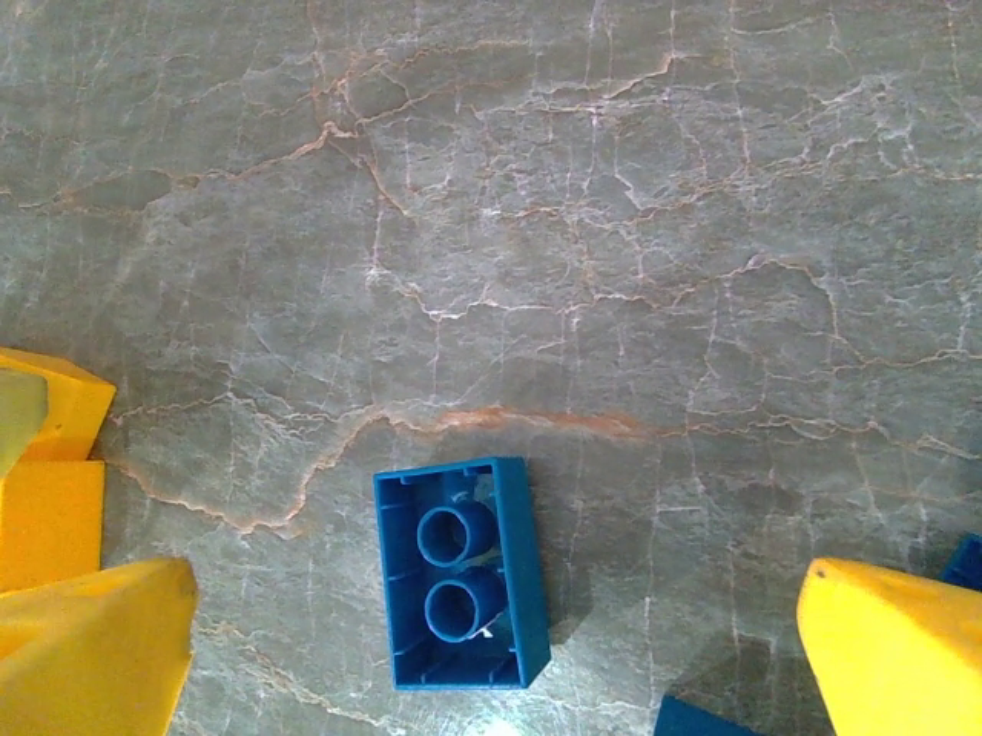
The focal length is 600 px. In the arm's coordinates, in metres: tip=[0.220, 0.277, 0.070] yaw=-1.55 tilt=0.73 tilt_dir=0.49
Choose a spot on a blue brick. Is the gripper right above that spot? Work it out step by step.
Blue brick: at (461, 575)
Going straight down, the gripper lands at: (586, 548)
Error right in the picture ~ -0.024 m
Error up in the picture ~ -0.004 m
Picture right, in the arm's axes = (cos(yaw), sin(yaw)) = (cos(-1.55), sin(-1.55)) = (0.021, -1.000)
Picture up, in the arm's axes = (-sin(yaw), cos(yaw)) = (1.000, 0.021)
Move = error right * picture right + error up * picture up = -0.024 * (0.021, -1.000) + (-0.004) * (1.000, 0.021) = (-0.005, 0.024) m
Goal = tip + move = (0.220, 0.277) + (-0.005, 0.024) = (0.215, 0.301) m
Distance to move = sqrt((-0.005)**2 + 0.024**2) = 0.025 m
Lined up (within 0.02 m)? 0.025 >= 0.02, so no
